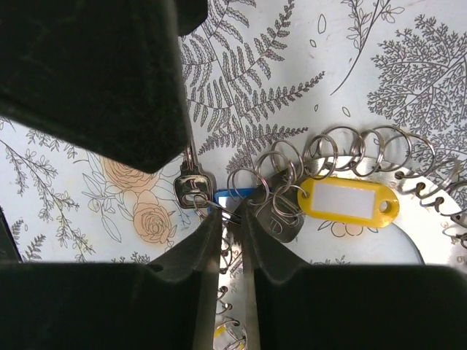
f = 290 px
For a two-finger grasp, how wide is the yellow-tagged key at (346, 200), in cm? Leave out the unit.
2.2
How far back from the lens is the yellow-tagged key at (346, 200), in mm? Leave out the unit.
145
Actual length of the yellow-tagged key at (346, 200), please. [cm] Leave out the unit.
4.9
